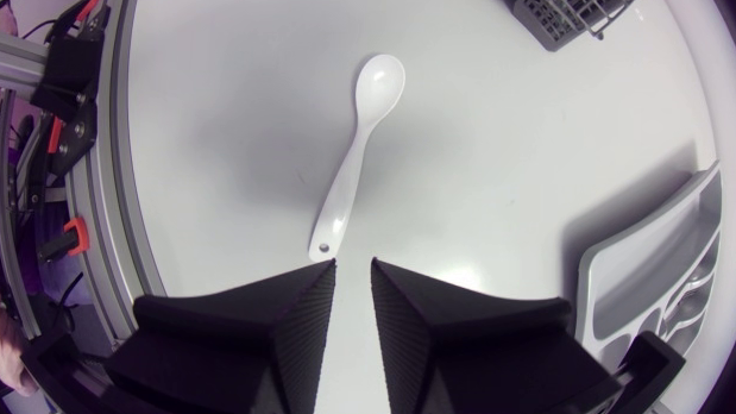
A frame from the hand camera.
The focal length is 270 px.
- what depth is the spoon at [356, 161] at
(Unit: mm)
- about 160mm
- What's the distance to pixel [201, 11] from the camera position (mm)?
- about 151mm
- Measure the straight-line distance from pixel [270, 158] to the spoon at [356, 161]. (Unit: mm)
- about 54mm
